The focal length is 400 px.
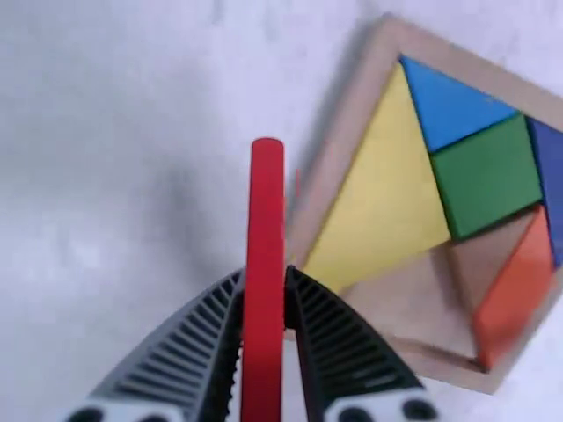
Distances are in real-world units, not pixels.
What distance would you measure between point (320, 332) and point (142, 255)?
3.25 inches

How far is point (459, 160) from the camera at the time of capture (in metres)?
0.146

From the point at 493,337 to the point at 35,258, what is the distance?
7.36 inches

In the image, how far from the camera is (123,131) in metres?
0.137

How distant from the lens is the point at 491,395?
0.647 ft

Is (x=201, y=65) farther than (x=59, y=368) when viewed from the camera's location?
No

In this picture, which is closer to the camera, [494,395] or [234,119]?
[234,119]

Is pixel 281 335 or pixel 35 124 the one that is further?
pixel 35 124

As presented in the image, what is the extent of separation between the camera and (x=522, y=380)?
19.7cm

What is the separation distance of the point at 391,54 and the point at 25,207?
13.6cm

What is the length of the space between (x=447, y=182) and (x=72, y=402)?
0.172 metres

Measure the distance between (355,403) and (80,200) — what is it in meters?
0.114

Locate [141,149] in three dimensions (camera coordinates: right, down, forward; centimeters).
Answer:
(-4.9, -2.2, 13.9)

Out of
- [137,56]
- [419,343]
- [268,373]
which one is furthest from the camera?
[419,343]

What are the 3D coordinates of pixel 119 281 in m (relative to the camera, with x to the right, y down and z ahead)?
(-0.061, 0.026, 0.151)

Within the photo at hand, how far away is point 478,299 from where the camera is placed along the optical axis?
0.166 metres

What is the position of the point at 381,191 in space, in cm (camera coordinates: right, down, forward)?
(3.7, -0.8, 14.6)

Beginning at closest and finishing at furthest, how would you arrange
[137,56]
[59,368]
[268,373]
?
[268,373] → [137,56] → [59,368]

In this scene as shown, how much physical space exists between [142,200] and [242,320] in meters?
0.063

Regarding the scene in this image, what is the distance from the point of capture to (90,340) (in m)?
0.156

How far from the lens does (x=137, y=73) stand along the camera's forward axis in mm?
132

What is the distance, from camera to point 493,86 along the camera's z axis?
141mm

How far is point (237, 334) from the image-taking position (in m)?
0.105
